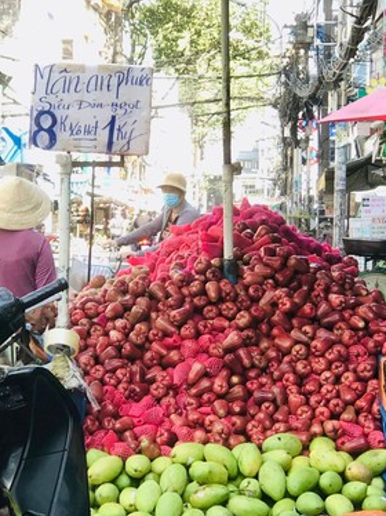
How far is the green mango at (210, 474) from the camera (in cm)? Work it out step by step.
Edges: (188, 473), (228, 473)
True size ~ 16.5 cm
Size in the image = 228 - 188 = 40 px
Focal length ~ 1150 px
Depth = focal length * true size / size in the image = 1150 * 16.5 / 40 = 474.4 cm
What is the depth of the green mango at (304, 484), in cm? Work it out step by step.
Edges: (286, 481), (318, 481)
True size ~ 13.3 cm
Size in the image = 318 - 286 = 32 px
Depth = focal length * true size / size in the image = 1150 * 13.3 / 32 = 478.0 cm
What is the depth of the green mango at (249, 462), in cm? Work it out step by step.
Edges: (247, 443), (247, 477)
True size ~ 14.6 cm
Size in the image = 477 - 443 = 34 px
Depth = focal length * true size / size in the image = 1150 * 14.6 / 34 = 493.8 cm
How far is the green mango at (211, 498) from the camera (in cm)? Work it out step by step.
Edges: (188, 502), (229, 490)
True size ~ 17.7 cm
Size in the image = sqrt((229 - 188)**2 + (502 - 490)**2) = 43 px
Depth = focal length * true size / size in the image = 1150 * 17.7 / 43 = 473.4 cm
